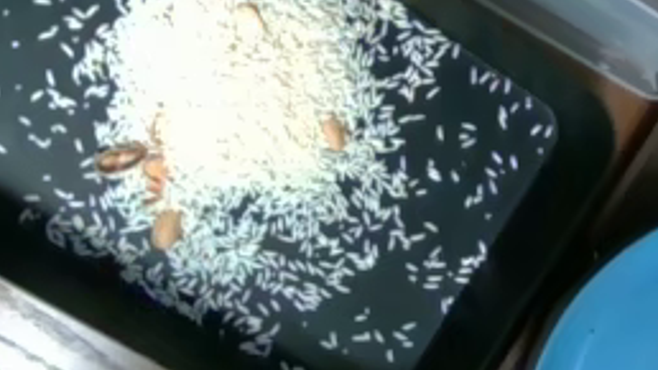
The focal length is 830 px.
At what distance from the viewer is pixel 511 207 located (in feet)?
1.251

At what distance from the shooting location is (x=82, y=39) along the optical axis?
34.9 cm

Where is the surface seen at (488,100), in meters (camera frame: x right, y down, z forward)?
(0.073, -0.039, 0.372)

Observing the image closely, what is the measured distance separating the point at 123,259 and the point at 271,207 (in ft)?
0.218

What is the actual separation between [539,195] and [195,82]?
16.4cm

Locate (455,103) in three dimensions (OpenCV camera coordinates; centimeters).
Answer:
(5.7, -3.7, 37.1)

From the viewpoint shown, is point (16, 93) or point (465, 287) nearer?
point (16, 93)

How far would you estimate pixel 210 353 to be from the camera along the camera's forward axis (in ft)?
1.231

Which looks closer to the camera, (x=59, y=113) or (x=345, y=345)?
(x=59, y=113)

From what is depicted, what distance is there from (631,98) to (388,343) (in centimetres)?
16.1

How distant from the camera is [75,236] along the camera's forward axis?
363 mm

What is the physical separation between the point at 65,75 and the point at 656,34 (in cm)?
23.8

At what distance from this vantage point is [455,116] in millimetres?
372

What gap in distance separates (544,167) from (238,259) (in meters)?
0.145

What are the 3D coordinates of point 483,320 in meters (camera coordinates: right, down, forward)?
(0.072, 0.062, 0.384)

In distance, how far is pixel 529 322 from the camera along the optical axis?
0.390m

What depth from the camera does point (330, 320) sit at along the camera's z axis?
0.380m

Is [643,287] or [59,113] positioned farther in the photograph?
[643,287]

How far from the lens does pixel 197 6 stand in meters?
0.352

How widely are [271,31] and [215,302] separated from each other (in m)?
0.121

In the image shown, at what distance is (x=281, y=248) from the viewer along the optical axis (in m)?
0.372
